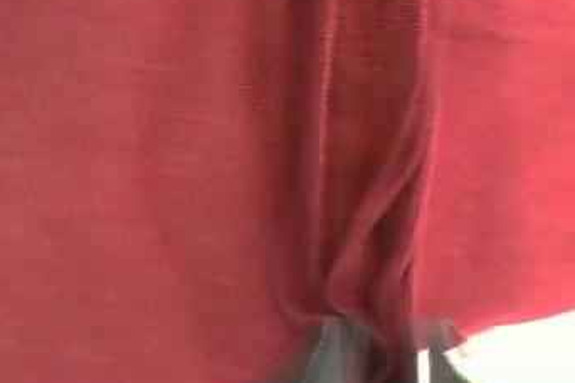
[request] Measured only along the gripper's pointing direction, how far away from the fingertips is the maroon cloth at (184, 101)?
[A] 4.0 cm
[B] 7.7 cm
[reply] A
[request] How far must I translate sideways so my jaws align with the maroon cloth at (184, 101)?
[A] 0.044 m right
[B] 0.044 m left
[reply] B
